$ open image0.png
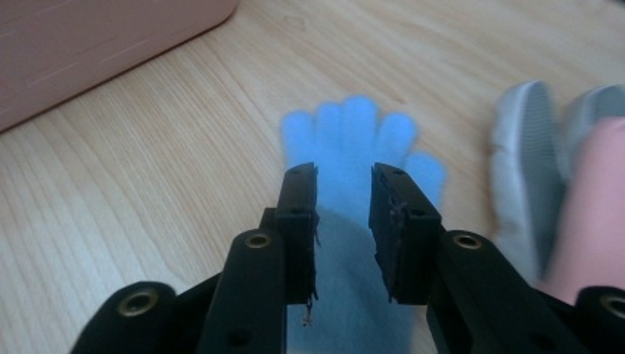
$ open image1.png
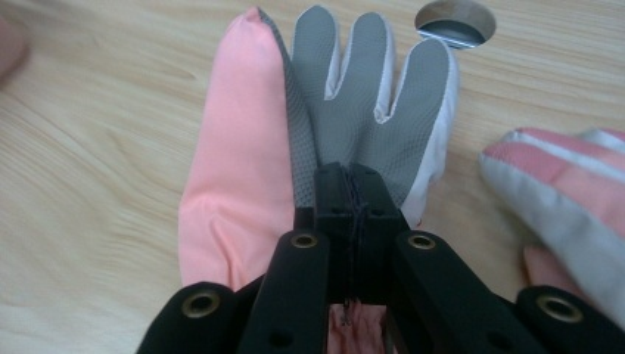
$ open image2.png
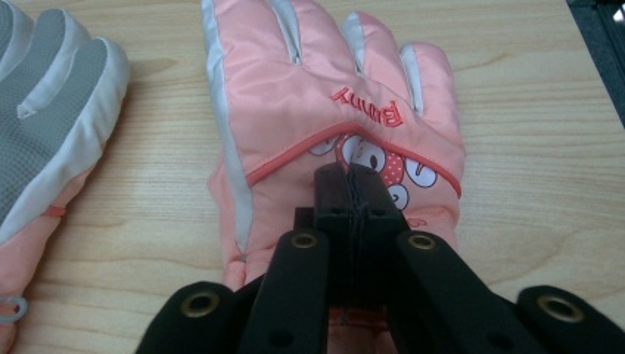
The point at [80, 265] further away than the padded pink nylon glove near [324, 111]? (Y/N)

Y

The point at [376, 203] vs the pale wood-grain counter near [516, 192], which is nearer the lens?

point at [376, 203]

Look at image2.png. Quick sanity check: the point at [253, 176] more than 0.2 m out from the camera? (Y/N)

N

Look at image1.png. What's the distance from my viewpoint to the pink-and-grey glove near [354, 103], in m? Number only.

0.155

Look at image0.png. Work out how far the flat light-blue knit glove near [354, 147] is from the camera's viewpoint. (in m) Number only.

0.173

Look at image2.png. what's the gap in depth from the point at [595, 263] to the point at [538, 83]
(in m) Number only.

0.038

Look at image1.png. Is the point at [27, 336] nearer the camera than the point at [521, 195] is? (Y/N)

N

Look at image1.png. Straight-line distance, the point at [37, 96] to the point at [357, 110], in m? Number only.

0.225

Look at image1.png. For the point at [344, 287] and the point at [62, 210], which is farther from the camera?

point at [62, 210]

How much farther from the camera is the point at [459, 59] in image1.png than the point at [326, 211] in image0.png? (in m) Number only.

0.040

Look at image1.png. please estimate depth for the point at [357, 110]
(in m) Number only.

0.153

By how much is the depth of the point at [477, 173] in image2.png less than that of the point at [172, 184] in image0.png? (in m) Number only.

0.028

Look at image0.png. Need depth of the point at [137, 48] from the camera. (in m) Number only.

0.201

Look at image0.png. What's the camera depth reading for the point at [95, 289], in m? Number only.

0.144

